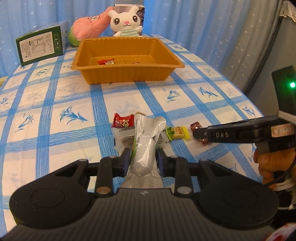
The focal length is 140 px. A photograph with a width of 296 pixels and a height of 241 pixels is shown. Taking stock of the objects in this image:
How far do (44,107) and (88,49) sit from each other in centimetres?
24.7

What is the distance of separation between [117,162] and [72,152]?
0.146m

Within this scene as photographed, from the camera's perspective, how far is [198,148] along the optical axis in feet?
0.787

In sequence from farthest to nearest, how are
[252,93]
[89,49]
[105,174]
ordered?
[252,93] → [89,49] → [105,174]

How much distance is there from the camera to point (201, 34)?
74.8 cm

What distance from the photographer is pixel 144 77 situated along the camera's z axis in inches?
13.78

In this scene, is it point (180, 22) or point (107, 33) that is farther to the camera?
point (180, 22)

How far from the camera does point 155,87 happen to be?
351mm

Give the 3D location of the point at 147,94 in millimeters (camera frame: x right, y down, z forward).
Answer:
(8, -55, 329)

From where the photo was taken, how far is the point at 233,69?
3.421 feet

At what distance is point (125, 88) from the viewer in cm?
33.3

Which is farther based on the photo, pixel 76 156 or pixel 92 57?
pixel 92 57

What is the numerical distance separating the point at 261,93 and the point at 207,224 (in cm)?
140.2

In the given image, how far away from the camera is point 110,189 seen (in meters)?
0.061

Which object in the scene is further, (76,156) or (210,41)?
(210,41)

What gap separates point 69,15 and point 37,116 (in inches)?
29.73

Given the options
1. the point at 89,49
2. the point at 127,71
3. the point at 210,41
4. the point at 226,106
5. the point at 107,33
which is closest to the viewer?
the point at 127,71

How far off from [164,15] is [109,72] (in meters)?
0.702

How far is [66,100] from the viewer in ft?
0.924

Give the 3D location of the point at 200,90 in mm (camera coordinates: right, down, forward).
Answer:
(162, -77, 371)

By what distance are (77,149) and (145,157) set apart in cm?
13.4

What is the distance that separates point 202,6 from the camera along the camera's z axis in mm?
606

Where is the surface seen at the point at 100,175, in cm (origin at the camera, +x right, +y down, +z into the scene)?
(-2.5, 3.4, 7.2)
